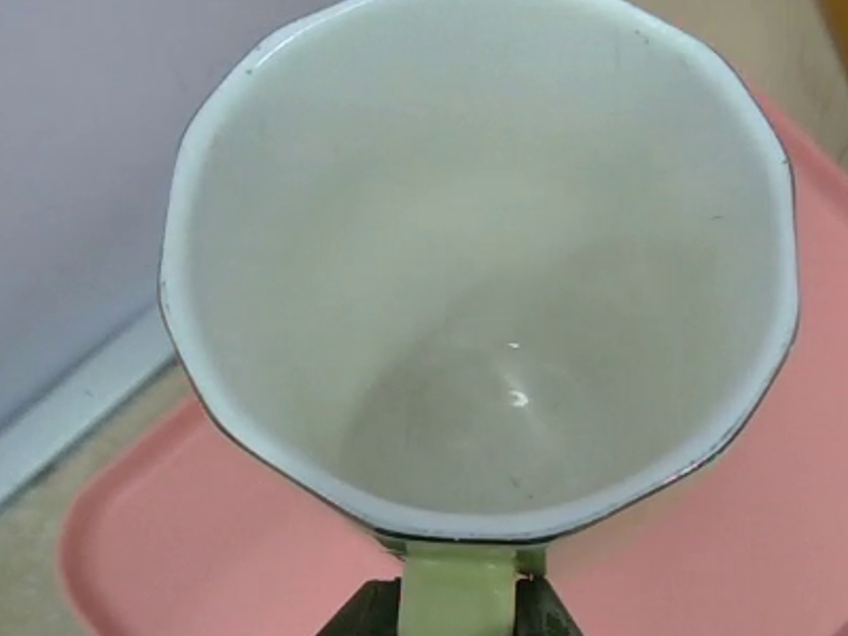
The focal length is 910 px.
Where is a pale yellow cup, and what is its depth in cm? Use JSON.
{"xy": [478, 244], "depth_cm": 15.4}
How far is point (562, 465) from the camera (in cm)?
16.1
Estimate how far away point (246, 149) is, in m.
0.12
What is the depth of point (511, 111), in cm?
13.8
